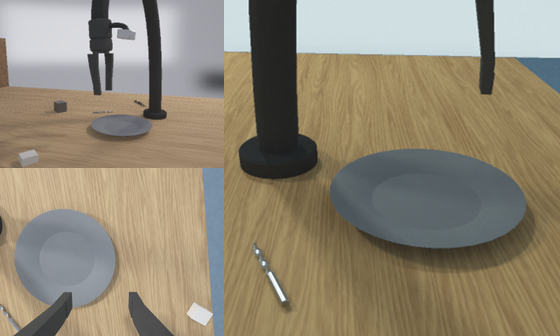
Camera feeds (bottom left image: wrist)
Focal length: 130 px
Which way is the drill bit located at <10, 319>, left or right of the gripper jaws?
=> My answer: left.
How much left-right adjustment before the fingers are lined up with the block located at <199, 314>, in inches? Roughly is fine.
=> That's 8 in to the right.
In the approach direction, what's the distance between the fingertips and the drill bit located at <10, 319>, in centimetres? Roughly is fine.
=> 12 cm more.
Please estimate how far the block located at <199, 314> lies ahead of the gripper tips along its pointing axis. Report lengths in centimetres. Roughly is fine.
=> 11 cm along the approach axis.
